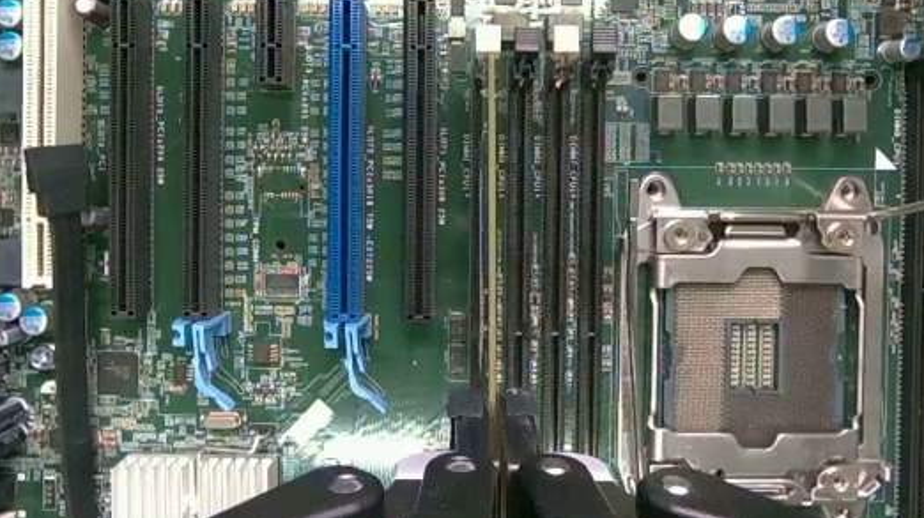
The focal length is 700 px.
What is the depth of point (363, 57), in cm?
19.7
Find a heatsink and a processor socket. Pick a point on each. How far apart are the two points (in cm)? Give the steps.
Heatsink: at (165, 492), depth ≈ 19.2 cm
Processor socket: at (756, 320), depth ≈ 19.7 cm
Difference across the image ≈ 17.2 cm
Depth difference = 19.7 - 19.2 = 0.5 cm
Straight-line distance = sqrt(difference across the image^2 + depth difference^2) = sqrt(17.2^2 + 0.5^2) = 17.2 cm
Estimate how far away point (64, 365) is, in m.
0.192
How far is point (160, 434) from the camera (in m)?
0.201
